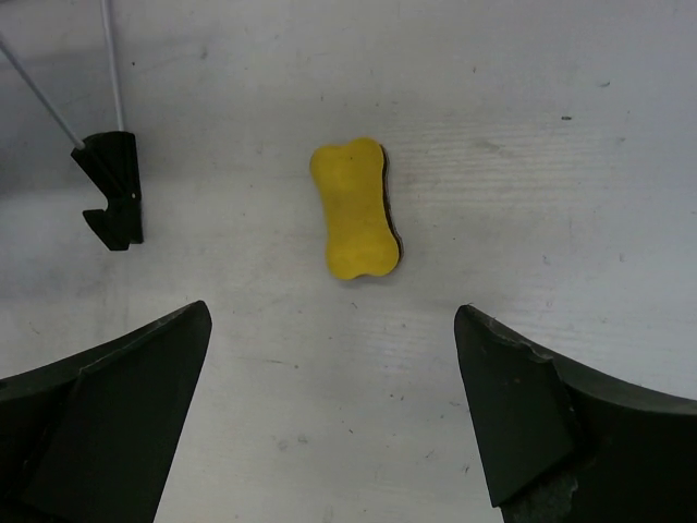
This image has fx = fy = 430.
- What is the longest dimension of the yellow eraser located at <350, 173>? Give it in metres. Digits only.
= 0.068
- To grasp the yellow eraser located at <350, 173>, what opening width is needed? Give it in metres. Digits only.
= 0.034
